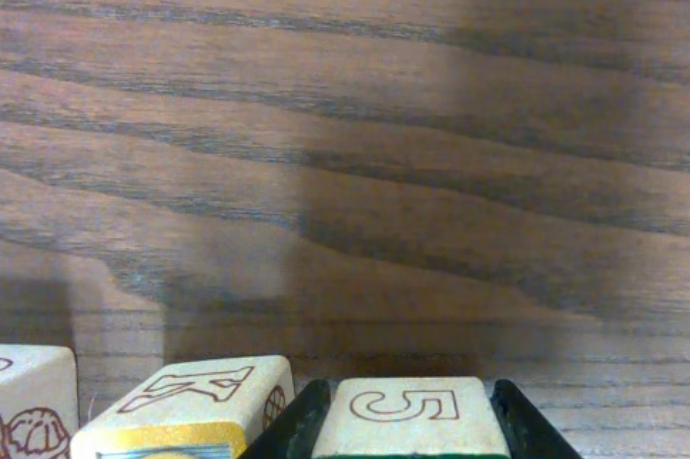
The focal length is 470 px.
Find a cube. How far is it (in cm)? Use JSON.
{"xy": [411, 445], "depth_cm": 7.1}
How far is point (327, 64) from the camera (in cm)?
9.7
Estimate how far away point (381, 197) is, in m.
0.100
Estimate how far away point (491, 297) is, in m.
0.103
